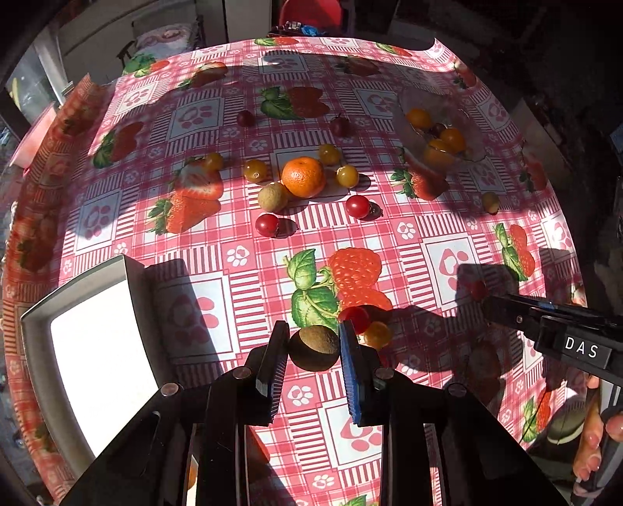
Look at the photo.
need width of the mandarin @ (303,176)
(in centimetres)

About 3.7 cm across.

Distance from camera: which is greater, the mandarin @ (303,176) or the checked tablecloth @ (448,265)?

Looks like the checked tablecloth.

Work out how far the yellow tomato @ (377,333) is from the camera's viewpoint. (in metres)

Looks like 0.177 m.

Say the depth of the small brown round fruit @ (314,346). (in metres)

It's roughly 0.108 m from the lens.

